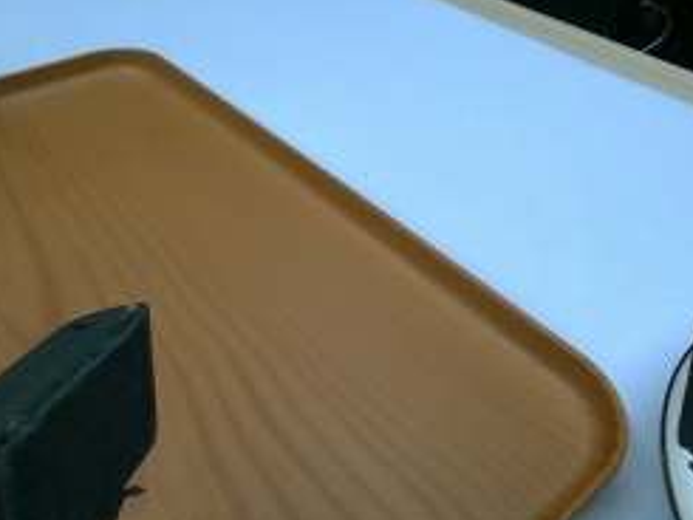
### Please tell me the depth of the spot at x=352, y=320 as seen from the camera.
244 millimetres.

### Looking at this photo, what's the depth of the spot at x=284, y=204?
299 millimetres.

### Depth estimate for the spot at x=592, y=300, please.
259 millimetres.

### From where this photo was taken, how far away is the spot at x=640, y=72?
459 millimetres.

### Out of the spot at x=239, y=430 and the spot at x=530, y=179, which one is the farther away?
The spot at x=530, y=179.

